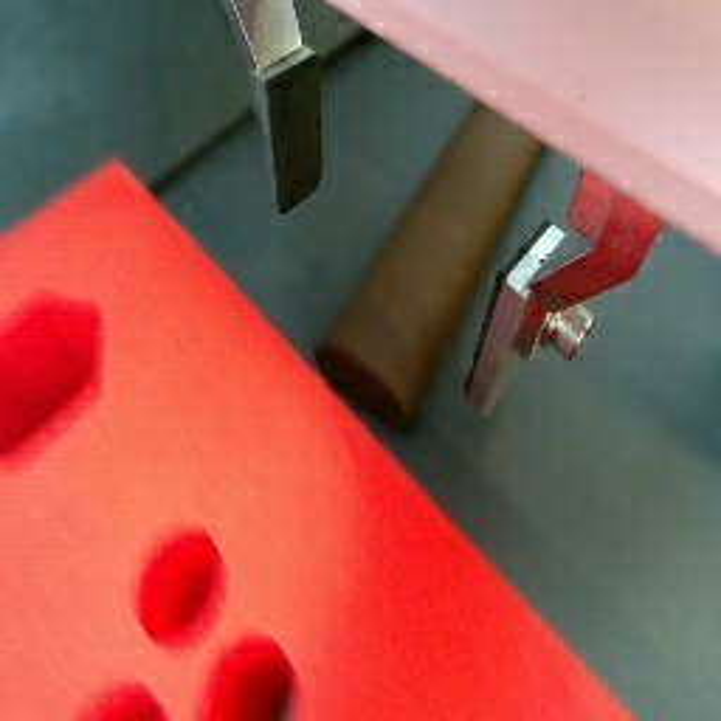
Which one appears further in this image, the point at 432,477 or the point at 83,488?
the point at 432,477

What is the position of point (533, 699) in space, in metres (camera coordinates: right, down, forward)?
(0.027, 0.037, 0.064)

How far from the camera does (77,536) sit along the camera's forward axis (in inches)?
3.20

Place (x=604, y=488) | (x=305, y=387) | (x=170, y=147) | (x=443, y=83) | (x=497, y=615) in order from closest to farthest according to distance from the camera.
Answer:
(x=497, y=615) → (x=305, y=387) → (x=604, y=488) → (x=170, y=147) → (x=443, y=83)

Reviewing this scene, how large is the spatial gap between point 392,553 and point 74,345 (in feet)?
0.321

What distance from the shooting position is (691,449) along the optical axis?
13.1 centimetres

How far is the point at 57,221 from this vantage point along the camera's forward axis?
0.405 feet

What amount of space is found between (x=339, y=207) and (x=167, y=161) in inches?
3.19

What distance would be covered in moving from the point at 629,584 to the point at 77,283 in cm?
15.6

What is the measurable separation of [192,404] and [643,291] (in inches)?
6.17

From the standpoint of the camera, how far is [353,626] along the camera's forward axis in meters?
0.071

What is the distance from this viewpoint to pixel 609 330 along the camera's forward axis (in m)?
0.152

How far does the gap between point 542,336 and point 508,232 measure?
0.235 ft

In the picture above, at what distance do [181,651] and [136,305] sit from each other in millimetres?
62

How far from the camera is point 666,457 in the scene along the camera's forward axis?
13.1cm

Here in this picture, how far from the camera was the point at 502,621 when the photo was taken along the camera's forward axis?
6.9 cm

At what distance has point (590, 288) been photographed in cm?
9.7

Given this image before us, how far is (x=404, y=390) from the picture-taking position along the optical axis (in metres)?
0.127

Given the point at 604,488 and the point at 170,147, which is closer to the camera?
the point at 604,488

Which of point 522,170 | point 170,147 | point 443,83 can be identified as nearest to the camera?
point 522,170

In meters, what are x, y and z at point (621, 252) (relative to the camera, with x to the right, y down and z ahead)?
(0.054, -0.017, 0.088)

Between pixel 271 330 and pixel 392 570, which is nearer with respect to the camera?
pixel 392 570

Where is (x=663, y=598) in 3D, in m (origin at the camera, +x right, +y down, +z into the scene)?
(0.081, 0.046, 0.114)
